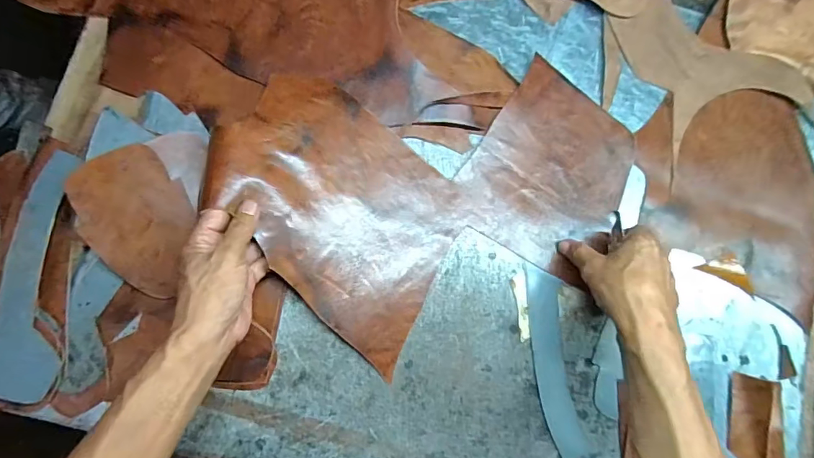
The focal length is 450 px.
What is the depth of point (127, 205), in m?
0.41
